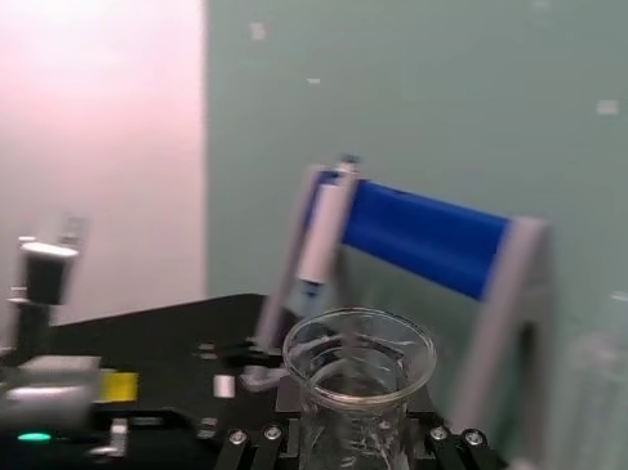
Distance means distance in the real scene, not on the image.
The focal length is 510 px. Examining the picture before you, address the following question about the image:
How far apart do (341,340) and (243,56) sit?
2.690 feet

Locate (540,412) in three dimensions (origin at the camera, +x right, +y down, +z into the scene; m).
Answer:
(0.204, 0.160, 0.449)

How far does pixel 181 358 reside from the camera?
414mm

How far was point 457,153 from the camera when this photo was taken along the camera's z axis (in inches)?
20.95

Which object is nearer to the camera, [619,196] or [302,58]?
[619,196]

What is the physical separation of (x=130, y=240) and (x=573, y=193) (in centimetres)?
85.7

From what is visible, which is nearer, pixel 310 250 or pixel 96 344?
pixel 310 250

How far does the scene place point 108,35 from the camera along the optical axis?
92.0cm

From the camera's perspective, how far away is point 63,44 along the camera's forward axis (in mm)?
891

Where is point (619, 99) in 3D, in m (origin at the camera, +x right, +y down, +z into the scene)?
(0.242, -0.107, 0.392)

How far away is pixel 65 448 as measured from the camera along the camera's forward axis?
498 mm

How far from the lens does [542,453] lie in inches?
18.38

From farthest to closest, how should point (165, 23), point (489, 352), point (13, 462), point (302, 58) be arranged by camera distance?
point (165, 23)
point (302, 58)
point (13, 462)
point (489, 352)

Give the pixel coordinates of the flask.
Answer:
(356, 368)

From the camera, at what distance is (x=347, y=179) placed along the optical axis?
1.690 feet

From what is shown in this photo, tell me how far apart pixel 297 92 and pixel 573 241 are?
18.51 inches

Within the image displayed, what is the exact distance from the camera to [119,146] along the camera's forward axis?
3.221 ft

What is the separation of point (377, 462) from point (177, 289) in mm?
1036
